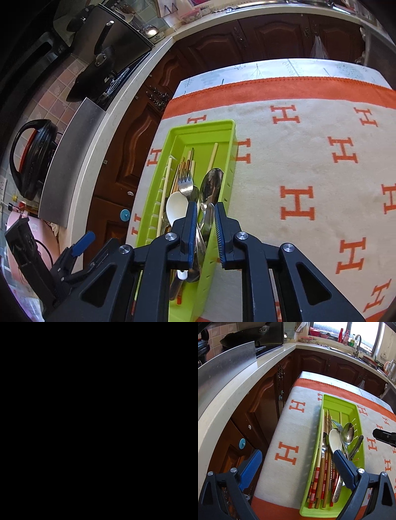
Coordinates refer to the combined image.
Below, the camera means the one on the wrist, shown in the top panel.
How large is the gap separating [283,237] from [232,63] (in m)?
0.871

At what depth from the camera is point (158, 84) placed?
0.528m

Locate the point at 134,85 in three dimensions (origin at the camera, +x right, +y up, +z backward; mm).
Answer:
(-228, 272, -396)

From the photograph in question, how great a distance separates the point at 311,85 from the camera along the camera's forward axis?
0.699ft

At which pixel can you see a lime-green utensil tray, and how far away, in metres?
(205, 128), 0.235 metres

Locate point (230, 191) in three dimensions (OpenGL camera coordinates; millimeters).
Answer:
(35, -30, -205)

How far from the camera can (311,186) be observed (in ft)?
0.532

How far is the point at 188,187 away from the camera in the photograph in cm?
21.0

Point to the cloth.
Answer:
(308, 161)

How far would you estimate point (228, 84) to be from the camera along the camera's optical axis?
1.018ft

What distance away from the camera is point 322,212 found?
14.3cm

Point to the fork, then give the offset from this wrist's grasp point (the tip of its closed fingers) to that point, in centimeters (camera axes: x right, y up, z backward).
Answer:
(185, 180), offset (-2.9, 2.1, -9.1)

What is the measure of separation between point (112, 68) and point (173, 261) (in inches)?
30.63

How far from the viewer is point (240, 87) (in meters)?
0.292

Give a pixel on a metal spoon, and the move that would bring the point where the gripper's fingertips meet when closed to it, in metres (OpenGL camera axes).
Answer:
(210, 183), offset (0.007, 0.019, -0.068)

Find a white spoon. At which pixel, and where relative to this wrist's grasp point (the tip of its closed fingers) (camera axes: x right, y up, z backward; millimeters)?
(177, 206), offset (-41, -17, -83)

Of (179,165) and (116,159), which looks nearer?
(179,165)

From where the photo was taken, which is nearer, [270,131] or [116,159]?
[270,131]

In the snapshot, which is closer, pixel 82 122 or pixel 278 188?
pixel 278 188

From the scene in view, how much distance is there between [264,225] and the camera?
0.173 m

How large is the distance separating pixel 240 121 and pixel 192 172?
0.121 m

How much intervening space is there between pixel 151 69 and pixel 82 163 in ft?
1.333
